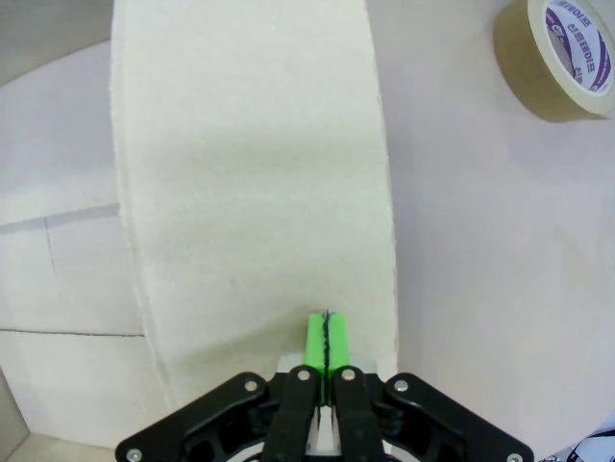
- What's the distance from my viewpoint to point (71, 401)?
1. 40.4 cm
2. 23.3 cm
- 2
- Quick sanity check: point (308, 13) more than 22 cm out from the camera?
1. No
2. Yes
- 1
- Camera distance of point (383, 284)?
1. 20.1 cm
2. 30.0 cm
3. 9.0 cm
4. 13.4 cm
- 4
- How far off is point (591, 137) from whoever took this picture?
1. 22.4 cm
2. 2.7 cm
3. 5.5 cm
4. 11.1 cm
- 1
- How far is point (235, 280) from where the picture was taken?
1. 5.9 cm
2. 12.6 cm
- 2
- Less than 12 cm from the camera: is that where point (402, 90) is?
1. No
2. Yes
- 1
